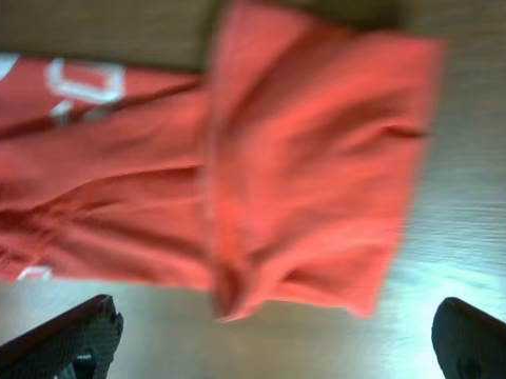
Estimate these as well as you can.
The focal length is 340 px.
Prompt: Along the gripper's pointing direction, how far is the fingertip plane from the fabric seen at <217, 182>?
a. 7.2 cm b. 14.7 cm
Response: b. 14.7 cm

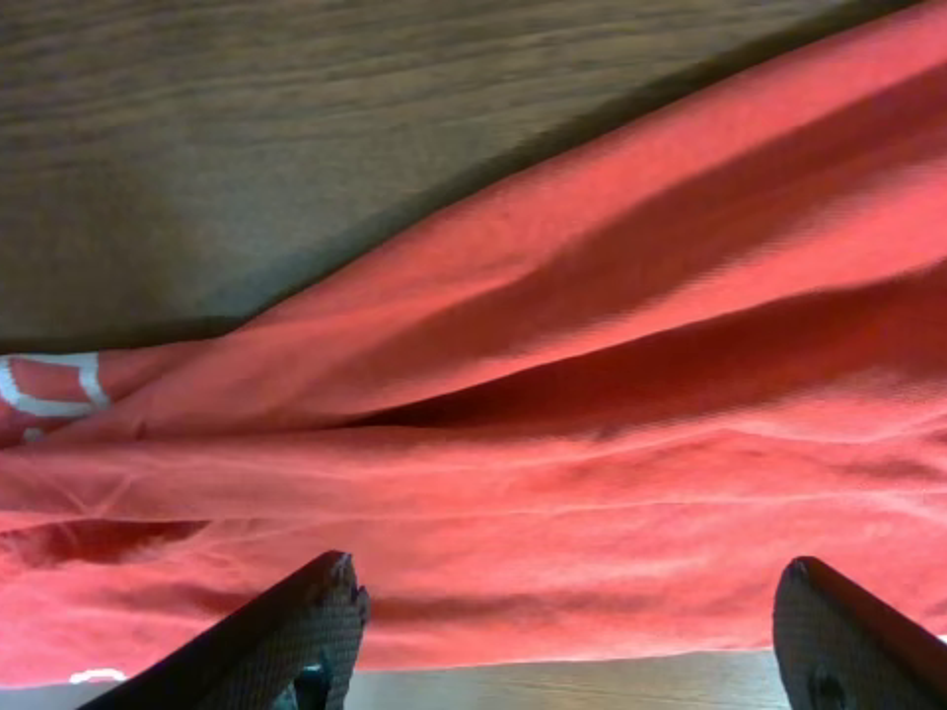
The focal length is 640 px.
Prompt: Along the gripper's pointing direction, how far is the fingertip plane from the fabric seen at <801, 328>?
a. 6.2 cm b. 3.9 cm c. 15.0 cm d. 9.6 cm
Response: d. 9.6 cm

